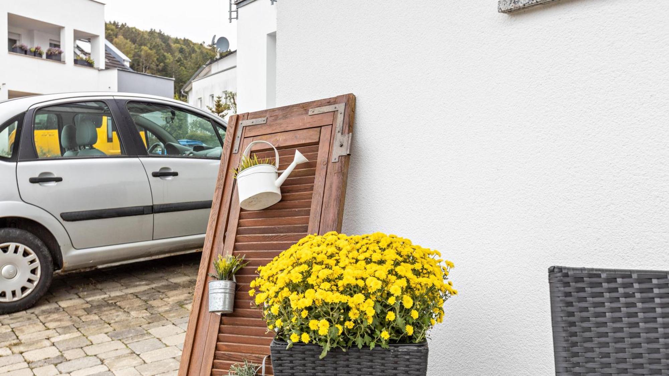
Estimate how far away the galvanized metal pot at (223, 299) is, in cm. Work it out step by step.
Endpoints: (222, 280), (222, 313)
Physical size ≈ 17.4 cm
Size in pixels = 313 - 280 = 33 px
Focal length ≈ 540 px
Depth = focal length · physical size / size in pixels = 540 · 17.4 / 33 = 284.7 cm
